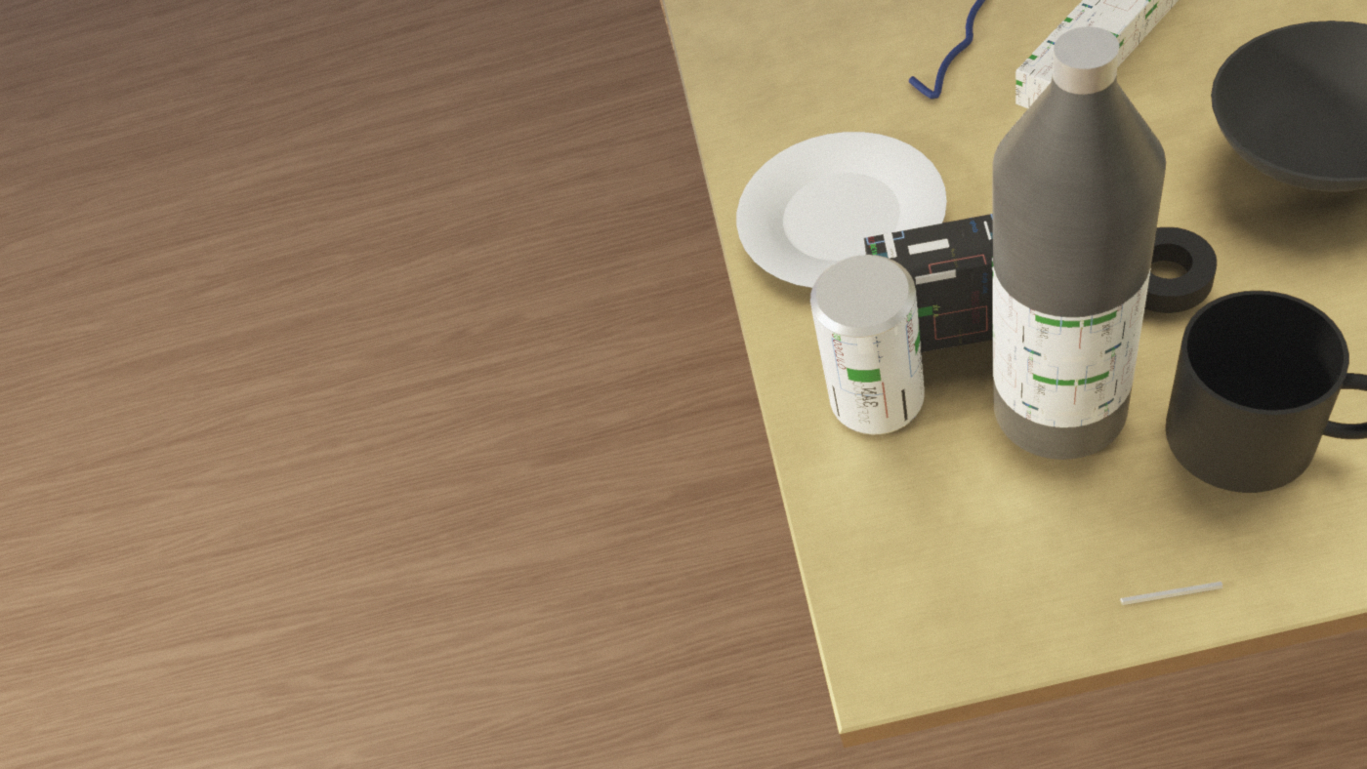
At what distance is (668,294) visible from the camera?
6.852 ft

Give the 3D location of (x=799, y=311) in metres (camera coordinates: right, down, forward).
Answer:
(0.088, -0.055, 0.930)

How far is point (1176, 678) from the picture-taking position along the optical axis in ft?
5.091

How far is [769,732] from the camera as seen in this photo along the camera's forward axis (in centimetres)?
162.1

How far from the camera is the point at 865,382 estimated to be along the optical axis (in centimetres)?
79.8

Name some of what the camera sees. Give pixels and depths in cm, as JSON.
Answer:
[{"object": "bottle", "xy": [1072, 254], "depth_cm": 64.6}]

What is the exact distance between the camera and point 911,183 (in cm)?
96.5

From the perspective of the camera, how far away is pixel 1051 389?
0.752 m

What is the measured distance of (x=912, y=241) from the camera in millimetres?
835

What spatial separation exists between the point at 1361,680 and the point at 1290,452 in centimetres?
95.5

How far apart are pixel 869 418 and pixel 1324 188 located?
1.177ft

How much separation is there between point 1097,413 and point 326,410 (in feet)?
5.208

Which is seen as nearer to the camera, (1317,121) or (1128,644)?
(1128,644)

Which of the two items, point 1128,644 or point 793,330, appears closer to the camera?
point 1128,644

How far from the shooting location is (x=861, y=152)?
995 millimetres

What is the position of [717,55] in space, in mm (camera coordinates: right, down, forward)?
(31, -300, 1116)

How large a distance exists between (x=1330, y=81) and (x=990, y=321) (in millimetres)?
341

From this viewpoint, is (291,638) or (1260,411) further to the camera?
(291,638)
